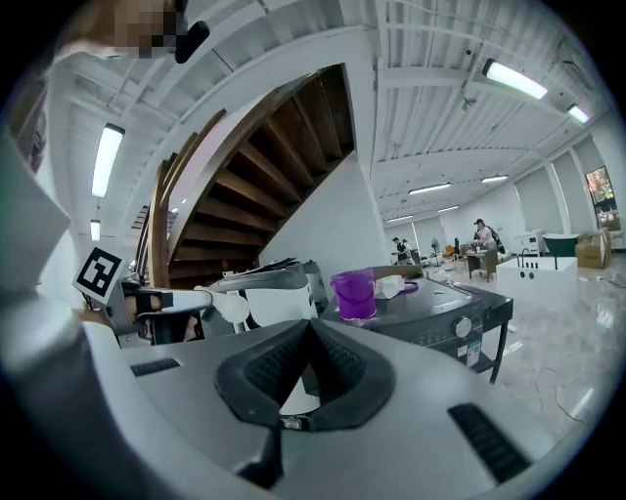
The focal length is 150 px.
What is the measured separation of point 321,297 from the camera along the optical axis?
1.476 meters

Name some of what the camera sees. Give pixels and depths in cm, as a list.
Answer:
- spoon (230, 305): 21.4 cm
- machine (444, 314): 34.2 cm
- bucket (353, 293): 49.0 cm

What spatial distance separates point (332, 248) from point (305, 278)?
1.035m

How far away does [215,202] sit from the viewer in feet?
3.743

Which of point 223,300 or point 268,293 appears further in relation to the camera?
point 268,293

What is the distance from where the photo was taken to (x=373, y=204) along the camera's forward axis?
188.7cm

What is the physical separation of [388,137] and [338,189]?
1130mm

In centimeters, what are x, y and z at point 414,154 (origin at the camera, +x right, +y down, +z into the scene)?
(181.5, -171.2, 211.4)

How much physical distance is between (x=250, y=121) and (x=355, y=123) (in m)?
1.061

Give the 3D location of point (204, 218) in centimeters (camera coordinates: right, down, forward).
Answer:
(-99.2, -27.5, 114.2)

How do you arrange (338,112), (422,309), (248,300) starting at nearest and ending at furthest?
(422,309)
(248,300)
(338,112)

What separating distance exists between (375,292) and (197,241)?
1.648 meters

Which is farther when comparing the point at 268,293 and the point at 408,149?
the point at 408,149

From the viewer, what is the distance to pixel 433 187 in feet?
9.153

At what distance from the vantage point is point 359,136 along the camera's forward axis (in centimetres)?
142.0

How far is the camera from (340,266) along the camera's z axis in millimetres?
1892

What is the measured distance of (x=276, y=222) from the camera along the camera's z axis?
208.2cm

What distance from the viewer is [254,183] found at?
1.332 metres
